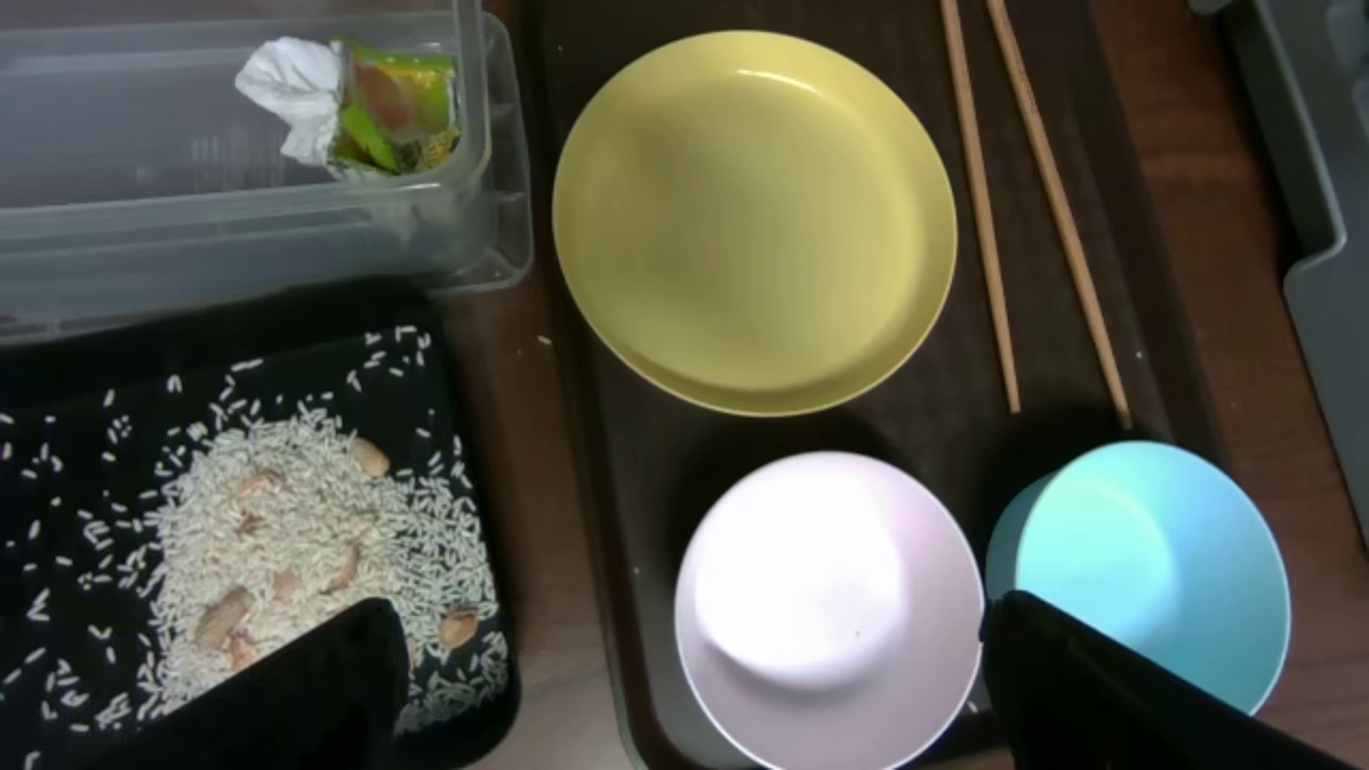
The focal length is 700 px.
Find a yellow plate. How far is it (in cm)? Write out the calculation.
Position in the image: (754, 206)
Edge pixels: (555, 223), (955, 223)
Size in the image = 955 - 555 = 400 px
Physical size ≈ 18.1 cm
Depth = focal length * physical size / size in the image = 700 * 18.1 / 400 = 31.7 cm
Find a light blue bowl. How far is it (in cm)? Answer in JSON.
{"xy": [1134, 537], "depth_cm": 31.9}
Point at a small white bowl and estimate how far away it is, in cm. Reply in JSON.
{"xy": [828, 591], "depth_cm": 29.5}
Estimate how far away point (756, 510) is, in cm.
28.0
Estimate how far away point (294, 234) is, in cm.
23.8
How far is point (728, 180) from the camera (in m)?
0.33
